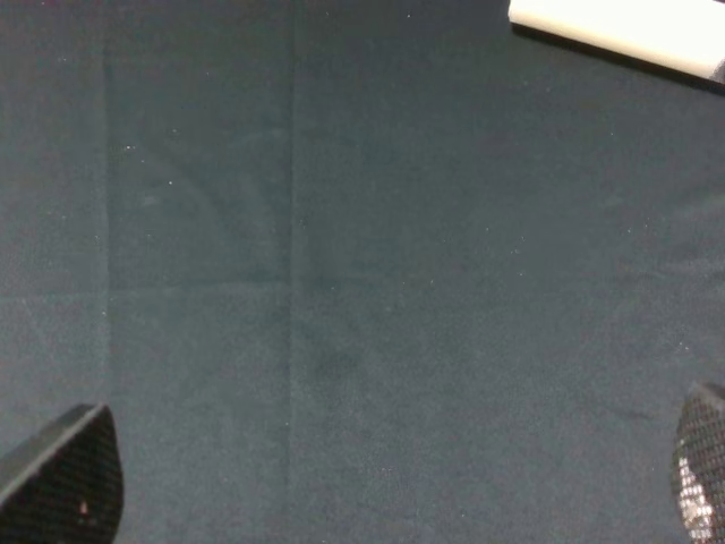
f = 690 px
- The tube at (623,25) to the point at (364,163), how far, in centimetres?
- about 20.1 centimetres
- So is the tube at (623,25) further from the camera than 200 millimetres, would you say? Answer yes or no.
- yes
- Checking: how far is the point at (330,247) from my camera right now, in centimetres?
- about 40.7 centimetres
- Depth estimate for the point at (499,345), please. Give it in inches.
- about 14.8 inches
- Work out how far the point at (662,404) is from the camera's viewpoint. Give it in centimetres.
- about 36.0 centimetres
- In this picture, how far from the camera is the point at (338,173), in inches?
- about 17.1 inches
